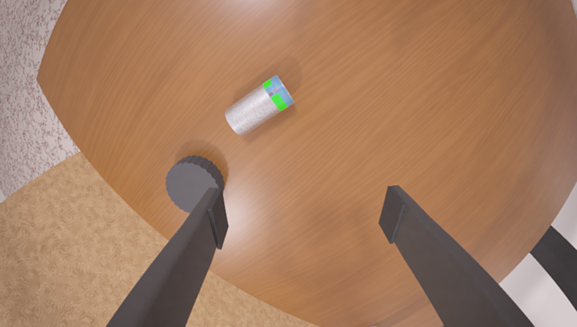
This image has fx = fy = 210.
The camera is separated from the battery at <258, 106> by 0.152 m.
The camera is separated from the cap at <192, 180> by 0.182 m.
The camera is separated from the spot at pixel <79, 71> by 0.147 m.
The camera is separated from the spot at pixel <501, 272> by 0.345 m.
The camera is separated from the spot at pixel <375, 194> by 0.213 m.
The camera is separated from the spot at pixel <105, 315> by 0.245 m.
